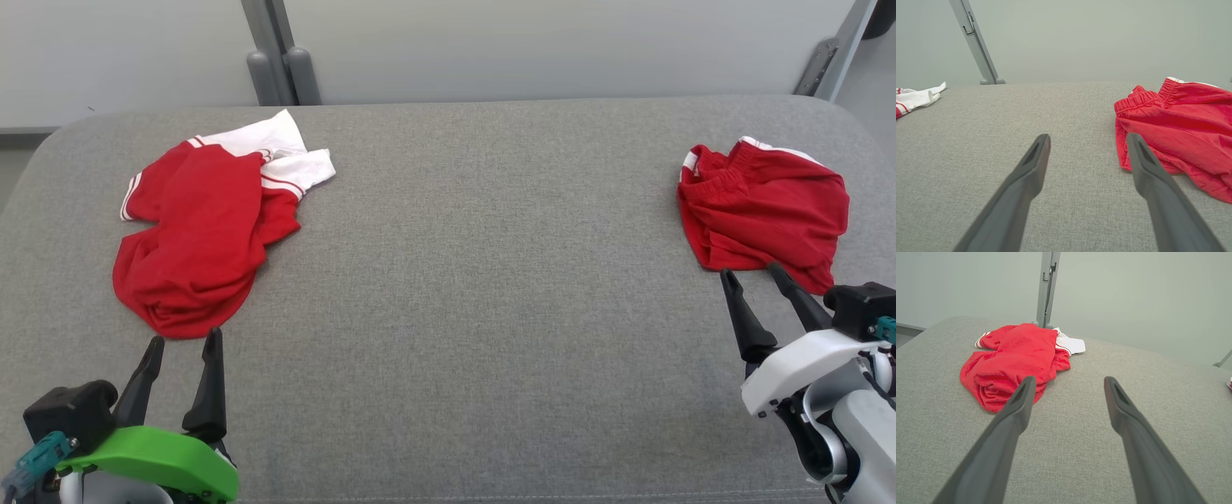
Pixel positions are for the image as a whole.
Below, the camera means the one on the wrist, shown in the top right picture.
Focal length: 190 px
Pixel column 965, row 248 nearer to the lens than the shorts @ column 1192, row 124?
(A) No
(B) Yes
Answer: B
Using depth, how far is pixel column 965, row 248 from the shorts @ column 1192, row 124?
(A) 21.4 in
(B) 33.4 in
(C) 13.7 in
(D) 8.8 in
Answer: D
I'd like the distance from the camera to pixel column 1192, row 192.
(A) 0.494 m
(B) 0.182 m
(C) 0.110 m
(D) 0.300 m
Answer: B
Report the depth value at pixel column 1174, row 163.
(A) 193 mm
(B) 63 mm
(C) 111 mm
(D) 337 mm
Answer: A
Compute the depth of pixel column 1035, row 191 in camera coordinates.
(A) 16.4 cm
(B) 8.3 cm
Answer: B
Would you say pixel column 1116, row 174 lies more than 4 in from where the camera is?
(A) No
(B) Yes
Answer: B
